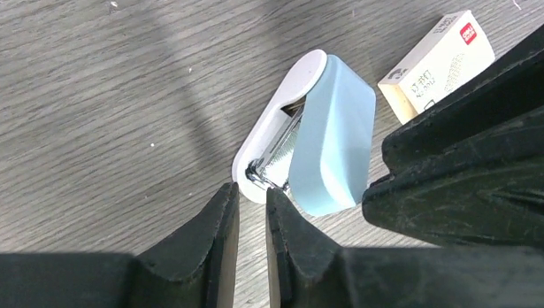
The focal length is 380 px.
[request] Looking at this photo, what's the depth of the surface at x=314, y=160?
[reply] around 11.9 centimetres
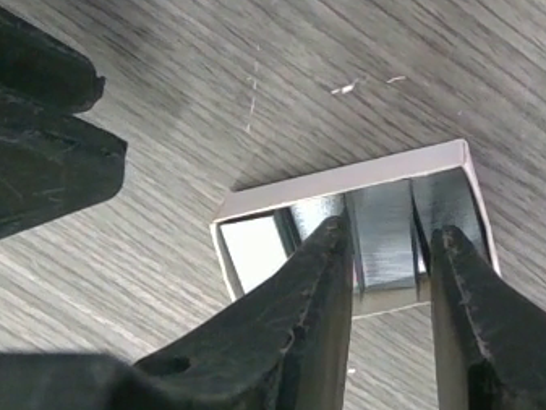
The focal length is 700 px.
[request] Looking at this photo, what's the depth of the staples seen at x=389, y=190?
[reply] around 14.2 centimetres
